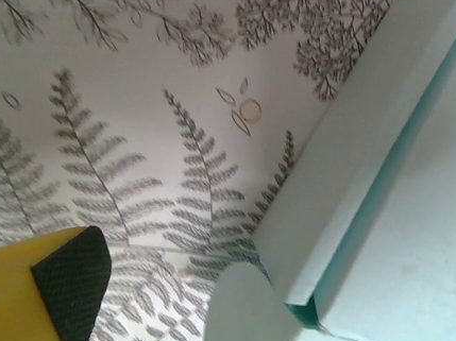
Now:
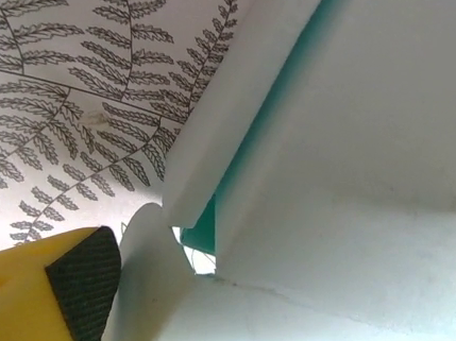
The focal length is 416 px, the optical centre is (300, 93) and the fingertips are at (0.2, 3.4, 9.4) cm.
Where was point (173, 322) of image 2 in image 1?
out of view
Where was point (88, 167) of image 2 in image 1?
[179, 314]
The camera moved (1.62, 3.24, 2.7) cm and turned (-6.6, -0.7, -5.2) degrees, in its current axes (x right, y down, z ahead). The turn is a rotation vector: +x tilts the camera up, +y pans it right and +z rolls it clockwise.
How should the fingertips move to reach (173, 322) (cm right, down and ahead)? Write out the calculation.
Match in image 1: out of view, so can't triangulate
Estimated depth ≈ 8.9 cm
Right of the camera = (x - centre x) * depth / focal length = (173 - 300) * 8.9 / 416 = -2.7 cm
Down from the camera = (y - centre y) * depth / focal length = (322 - 93) * 8.9 / 416 = 4.9 cm
Offset = (right, down, depth) - fingertips = (-2.7, 4.9, 8.9) - (0.2, 3.4, 9.4) = (-2.9, 1.5, -0.5) cm
Between the fingers? maybe
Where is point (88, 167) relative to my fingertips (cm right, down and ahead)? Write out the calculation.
Match in image 1: (179, 314)
Lens distortion: small
With the camera's turn undone = (179, 314) rotated by (6.6, 0.7, 5.2) degrees = (174, 245)
Shift in x = 174 - 88 = 86 px
Pixels from centre = 174 - 300 = -126 px
Depth = (focal length * move right - pixels from centre * move ahead) / shift = (416 * 1.62 - (-126) * 2.7) / 86 = (673.92 - (-340.2)) / 86 = 1014.12 / 86 = 11.8 cm
Right of the camera = (x - centre x) * depth / focal length = (88 - 300) * 11.8 / 416 = -6.0 cm
Down from the camera = (y - centre y) * depth / focal length = (167 - 93) * 11.8 / 416 = 2.1 cm
Offset = (right, down, depth) - fingertips = (-6.0, 2.1, 11.8) - (0.2, 3.4, 9.4) = (-6.2, -1.3, 2.4) cm
Between the fingers? no
